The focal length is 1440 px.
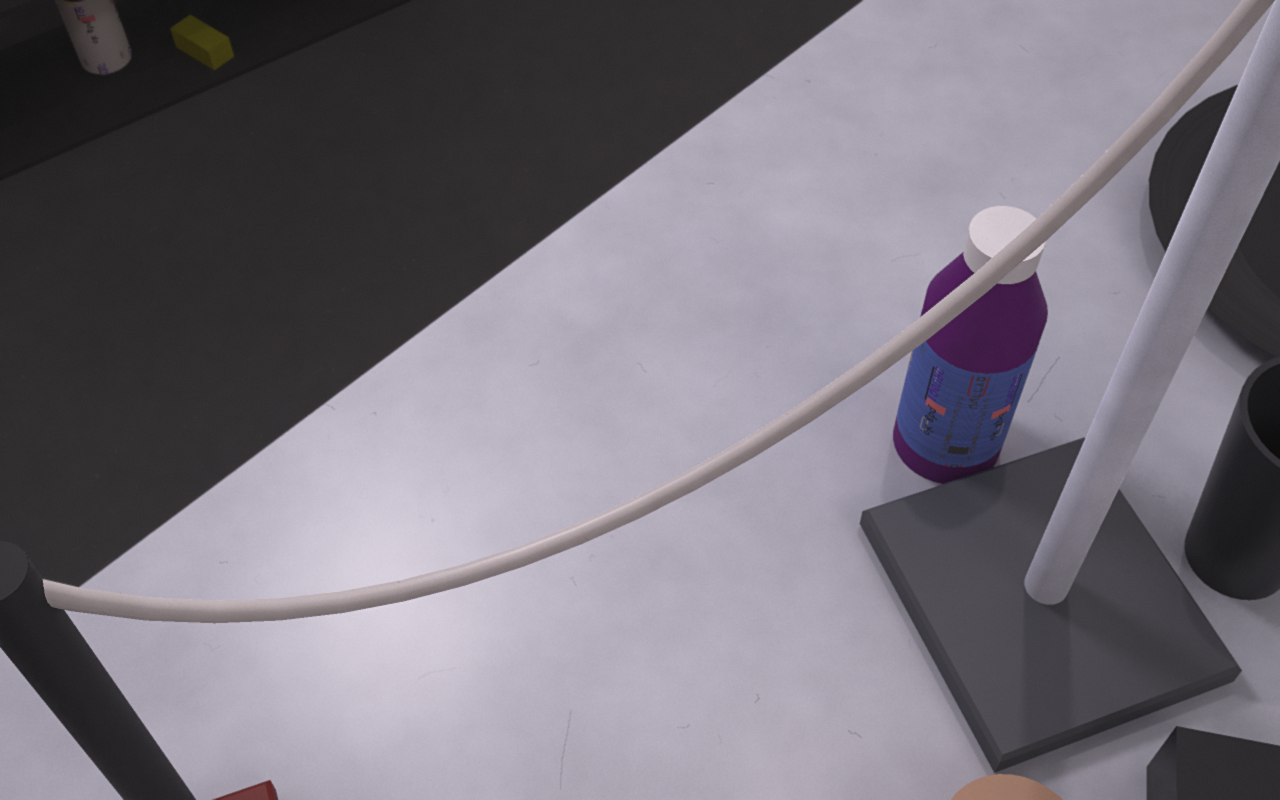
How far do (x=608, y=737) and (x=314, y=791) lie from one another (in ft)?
0.40

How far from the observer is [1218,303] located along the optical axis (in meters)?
0.71

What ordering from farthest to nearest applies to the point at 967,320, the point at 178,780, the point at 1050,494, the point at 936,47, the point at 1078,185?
the point at 936,47 > the point at 1050,494 > the point at 967,320 > the point at 178,780 > the point at 1078,185

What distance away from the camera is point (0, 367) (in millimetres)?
1764

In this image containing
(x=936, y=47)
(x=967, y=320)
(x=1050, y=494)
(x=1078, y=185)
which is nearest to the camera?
(x=1078, y=185)

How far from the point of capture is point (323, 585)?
25.12 inches

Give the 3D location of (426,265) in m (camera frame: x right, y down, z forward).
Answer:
(-0.276, -0.174, 1.859)

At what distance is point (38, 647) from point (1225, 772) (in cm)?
42.1

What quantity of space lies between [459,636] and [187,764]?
0.400 feet

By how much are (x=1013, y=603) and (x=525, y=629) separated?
210 millimetres

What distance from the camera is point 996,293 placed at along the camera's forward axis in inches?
22.59

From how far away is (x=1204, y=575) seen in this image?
63.3cm

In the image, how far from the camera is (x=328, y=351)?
1776mm

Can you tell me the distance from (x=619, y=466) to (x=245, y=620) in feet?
0.94

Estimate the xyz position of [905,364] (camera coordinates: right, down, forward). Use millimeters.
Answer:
(131, -18, 709)

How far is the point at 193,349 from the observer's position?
1.78m

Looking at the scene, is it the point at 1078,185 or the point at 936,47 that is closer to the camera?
the point at 1078,185

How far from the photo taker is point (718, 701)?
605mm

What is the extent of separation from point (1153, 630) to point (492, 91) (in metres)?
1.60

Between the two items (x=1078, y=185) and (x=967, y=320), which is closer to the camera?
(x=1078, y=185)

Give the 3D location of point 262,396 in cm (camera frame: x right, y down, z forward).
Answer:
(-45.6, -0.4, 173.6)

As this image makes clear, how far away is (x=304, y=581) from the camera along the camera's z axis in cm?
63.9
